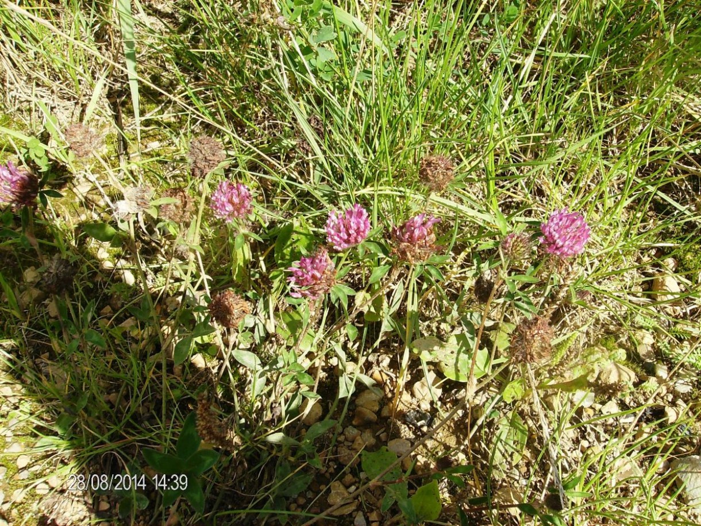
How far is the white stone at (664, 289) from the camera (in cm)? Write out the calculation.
Opposite edges: (652, 289), (680, 289)
Physical size ≈ 2.1 cm
Size in the image = 680 - 652 = 28 px
Focal length ≈ 560 px
Depth = focal length · physical size / size in the image = 560 · 2.1 / 28 = 42.0 cm
